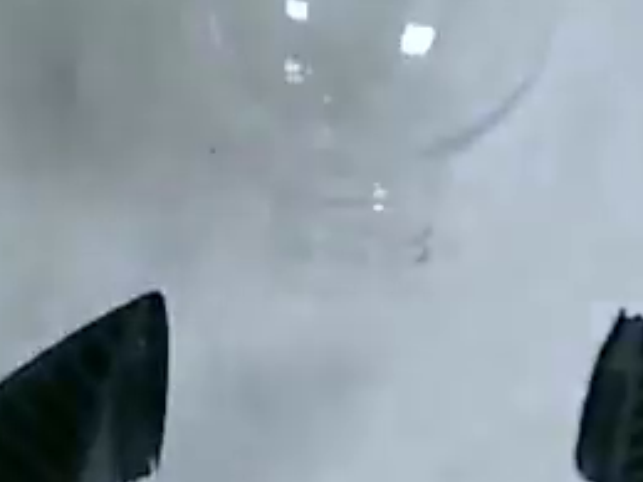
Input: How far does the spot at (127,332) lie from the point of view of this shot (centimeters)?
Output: Close to 12.8 cm.
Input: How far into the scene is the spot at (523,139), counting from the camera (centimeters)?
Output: Looks like 15.0 cm.
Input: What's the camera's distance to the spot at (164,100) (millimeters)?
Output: About 143 mm.
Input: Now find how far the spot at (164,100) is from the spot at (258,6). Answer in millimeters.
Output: Close to 17 mm.
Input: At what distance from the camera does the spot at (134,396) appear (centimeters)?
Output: Maybe 12.4 cm.
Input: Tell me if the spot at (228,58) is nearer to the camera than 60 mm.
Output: No
